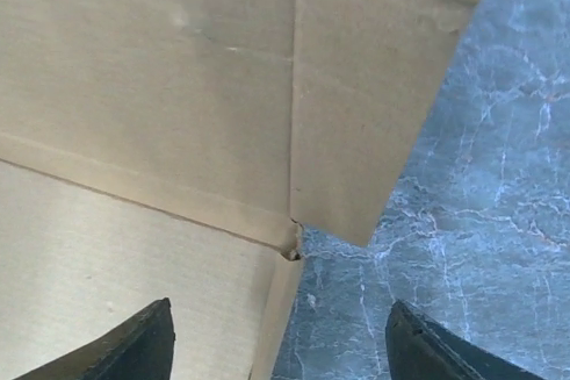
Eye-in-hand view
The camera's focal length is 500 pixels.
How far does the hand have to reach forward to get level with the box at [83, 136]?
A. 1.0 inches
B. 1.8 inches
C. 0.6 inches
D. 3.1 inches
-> B.
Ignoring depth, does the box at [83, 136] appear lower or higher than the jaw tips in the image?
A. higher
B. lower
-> A.
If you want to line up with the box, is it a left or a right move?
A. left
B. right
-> A.
